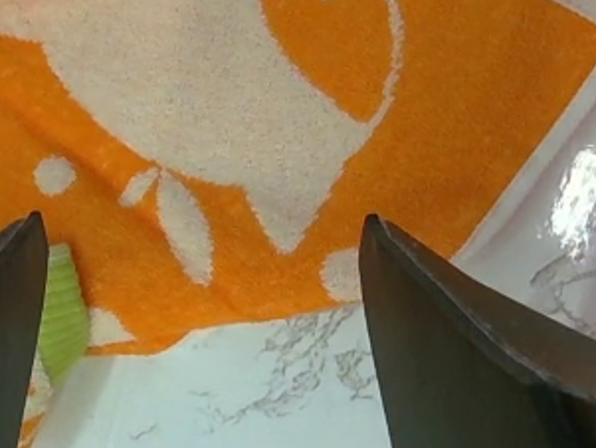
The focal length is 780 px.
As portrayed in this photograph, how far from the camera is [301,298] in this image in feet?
0.859

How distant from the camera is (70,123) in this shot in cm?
28.4

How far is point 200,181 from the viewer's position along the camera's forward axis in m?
0.276

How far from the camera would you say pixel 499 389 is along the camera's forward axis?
85 millimetres

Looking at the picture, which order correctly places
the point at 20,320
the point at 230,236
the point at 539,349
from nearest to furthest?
1. the point at 539,349
2. the point at 20,320
3. the point at 230,236

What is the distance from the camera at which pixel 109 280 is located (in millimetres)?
277

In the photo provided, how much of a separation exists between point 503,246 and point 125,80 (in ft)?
0.467

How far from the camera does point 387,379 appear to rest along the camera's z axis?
13.6 centimetres

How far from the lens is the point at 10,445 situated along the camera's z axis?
0.407 feet

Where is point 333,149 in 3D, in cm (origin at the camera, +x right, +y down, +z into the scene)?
(1.2, -2.5, 26.4)

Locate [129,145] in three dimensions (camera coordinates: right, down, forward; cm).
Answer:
(-6.2, -2.9, 28.1)

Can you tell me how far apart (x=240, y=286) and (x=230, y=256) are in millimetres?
11

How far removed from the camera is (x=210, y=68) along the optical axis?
26.8 cm

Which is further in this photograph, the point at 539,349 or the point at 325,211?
the point at 325,211

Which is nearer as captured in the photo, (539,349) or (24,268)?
(539,349)

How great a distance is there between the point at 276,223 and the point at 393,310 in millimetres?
142

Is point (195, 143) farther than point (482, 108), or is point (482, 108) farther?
point (195, 143)

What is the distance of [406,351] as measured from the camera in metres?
0.123

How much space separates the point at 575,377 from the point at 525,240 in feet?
0.595

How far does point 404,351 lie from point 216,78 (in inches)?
6.55

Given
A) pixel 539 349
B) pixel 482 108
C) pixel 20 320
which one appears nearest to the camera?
pixel 539 349

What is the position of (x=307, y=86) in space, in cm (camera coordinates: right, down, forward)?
(0.3, -4.7, 26.1)

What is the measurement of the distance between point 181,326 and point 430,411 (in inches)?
6.91
